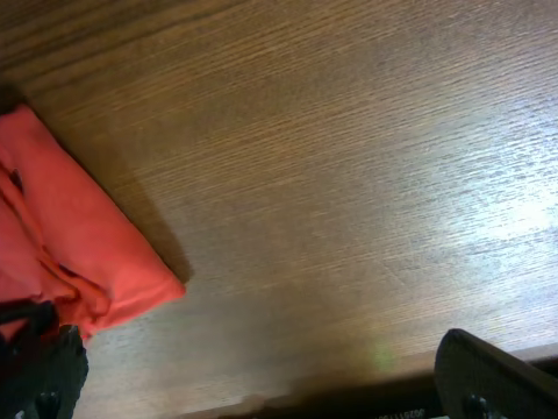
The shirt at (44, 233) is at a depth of 0.238 m.
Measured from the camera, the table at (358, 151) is 0.233 m away.
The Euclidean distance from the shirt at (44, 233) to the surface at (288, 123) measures 0.173 m.
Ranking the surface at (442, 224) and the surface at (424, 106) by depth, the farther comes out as the surface at (442, 224).
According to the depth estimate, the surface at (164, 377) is 0.331 m from the camera.
